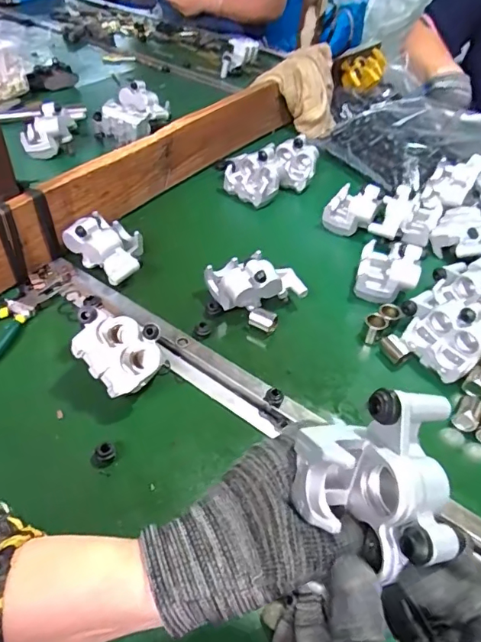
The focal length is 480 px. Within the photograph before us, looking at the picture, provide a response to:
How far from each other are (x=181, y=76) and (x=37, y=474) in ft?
3.07

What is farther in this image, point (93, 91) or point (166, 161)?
point (93, 91)

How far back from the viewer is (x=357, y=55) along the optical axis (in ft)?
3.21

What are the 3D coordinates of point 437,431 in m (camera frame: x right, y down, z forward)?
(0.198, 0.111, 0.482)

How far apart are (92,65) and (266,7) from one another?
0.57 m

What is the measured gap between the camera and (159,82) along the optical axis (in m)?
1.04

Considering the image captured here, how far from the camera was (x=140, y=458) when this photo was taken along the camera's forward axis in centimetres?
44.0

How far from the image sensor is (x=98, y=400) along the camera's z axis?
46.6cm

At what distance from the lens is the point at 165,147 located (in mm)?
673

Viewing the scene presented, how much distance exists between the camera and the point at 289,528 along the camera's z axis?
233 millimetres

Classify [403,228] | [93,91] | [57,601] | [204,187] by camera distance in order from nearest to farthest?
[57,601]
[403,228]
[204,187]
[93,91]

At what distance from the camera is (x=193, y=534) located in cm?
23.0

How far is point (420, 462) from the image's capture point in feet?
0.81

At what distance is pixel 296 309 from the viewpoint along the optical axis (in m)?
0.58

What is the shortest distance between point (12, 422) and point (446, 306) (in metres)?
0.46

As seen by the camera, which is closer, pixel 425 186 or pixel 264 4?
pixel 425 186

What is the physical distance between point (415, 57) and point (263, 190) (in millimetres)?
614

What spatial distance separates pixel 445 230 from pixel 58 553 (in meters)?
0.60

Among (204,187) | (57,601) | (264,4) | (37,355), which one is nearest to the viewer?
(57,601)

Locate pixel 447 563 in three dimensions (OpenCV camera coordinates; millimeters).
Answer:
(98, 116, 229)

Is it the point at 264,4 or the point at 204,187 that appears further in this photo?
the point at 264,4

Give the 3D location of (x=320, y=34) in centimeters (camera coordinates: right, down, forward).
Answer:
(14.9, -53.5, 90.0)

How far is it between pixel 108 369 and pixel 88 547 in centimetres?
21.1
